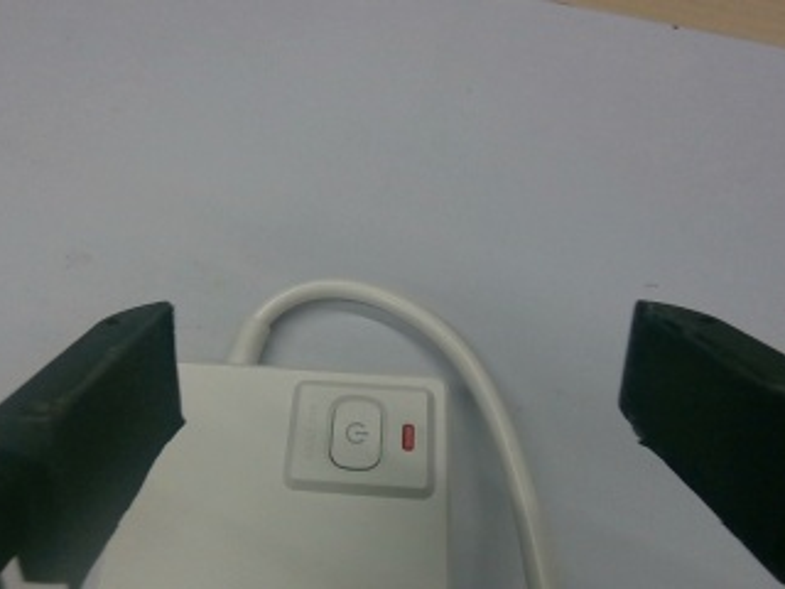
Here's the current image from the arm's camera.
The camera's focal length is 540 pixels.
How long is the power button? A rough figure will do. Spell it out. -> Two centimetres.
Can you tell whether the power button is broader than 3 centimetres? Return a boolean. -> False
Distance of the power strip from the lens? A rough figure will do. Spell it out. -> Thirteen centimetres.
